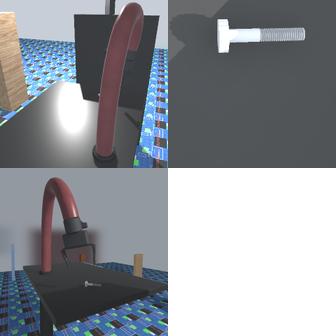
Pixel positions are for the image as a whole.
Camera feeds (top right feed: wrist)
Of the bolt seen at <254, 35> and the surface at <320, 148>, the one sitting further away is the surface at <320, 148>.
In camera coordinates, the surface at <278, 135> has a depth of 12.1 in.
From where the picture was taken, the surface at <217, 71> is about 11.3 in away.
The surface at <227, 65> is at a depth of 11.3 in.
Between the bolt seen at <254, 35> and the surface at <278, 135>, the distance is 4.0 in.
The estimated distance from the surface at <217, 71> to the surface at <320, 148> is 5.0 in.
